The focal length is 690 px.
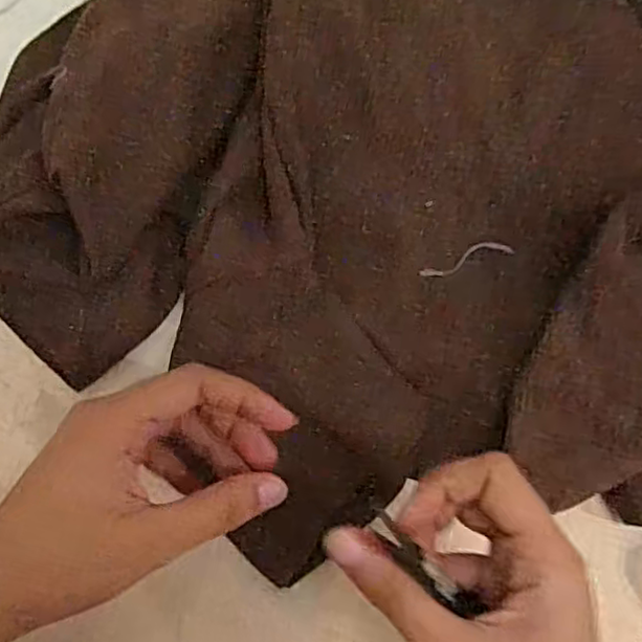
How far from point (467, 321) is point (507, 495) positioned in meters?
0.174

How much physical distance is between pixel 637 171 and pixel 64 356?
36.7 cm

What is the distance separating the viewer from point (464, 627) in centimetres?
26.1

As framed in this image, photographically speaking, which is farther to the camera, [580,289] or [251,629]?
[580,289]

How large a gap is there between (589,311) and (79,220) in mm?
309

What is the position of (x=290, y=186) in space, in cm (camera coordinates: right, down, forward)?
(-2.3, -8.0, 42.6)

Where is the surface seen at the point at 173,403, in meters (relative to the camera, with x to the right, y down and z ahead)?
(-0.061, 0.034, 0.271)

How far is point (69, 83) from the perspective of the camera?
42.7 centimetres

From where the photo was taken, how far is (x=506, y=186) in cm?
46.0

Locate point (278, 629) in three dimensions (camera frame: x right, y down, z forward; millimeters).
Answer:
(-27, 170, 379)

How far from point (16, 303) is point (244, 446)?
0.695 ft

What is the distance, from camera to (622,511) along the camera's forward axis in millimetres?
431

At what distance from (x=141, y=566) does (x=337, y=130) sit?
28.5 centimetres

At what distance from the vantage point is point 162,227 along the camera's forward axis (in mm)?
429

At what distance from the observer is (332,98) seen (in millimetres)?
434

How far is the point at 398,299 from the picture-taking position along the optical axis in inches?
17.00

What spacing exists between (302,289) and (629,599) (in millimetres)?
250

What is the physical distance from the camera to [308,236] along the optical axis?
0.424m

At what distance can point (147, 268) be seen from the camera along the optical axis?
42.7 centimetres
